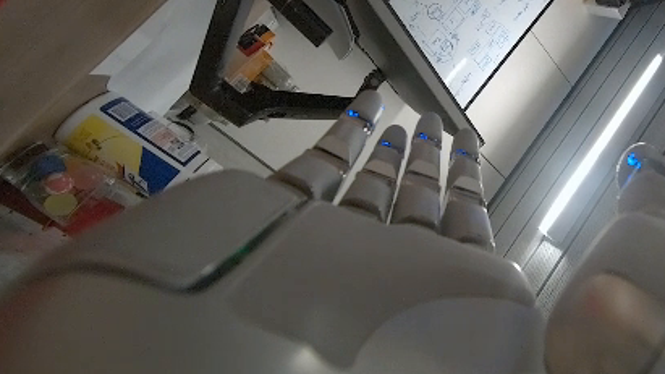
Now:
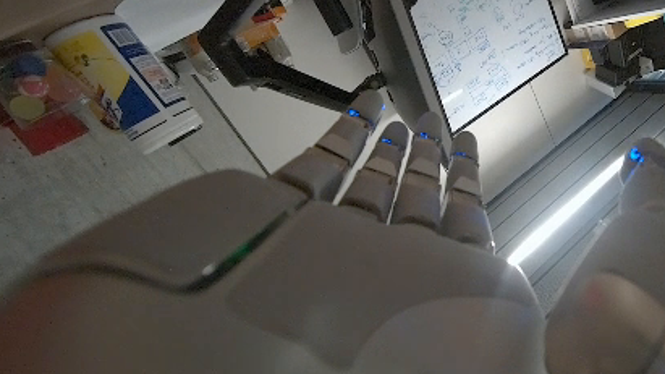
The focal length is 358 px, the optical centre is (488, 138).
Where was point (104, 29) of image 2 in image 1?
[103, 109]
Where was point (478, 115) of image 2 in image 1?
[487, 79]
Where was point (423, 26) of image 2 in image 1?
[409, 7]
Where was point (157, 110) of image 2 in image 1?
[178, 171]
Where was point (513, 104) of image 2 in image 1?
[520, 57]
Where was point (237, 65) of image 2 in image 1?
[235, 105]
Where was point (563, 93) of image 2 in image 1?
[568, 30]
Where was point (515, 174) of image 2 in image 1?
[538, 125]
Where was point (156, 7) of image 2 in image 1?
[144, 72]
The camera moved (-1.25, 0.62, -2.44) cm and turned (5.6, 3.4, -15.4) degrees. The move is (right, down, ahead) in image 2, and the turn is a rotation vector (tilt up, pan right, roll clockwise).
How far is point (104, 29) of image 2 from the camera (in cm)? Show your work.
Match in image 1: (103, 109)
Lens distortion: small, but non-square pixels can throw off triangulation
Depth by eye ≈ 59.5 cm
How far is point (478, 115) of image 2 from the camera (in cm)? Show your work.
Match in image 1: (487, 79)
Lens distortion: small
Without the rotation = (487, 79) rotated by (-5.6, -3.4, 15.4) degrees = (477, 113)
Disparity in y = 113 − 115 = -2 px, too small to triangulate
Depth by eye ≈ 232.4 cm
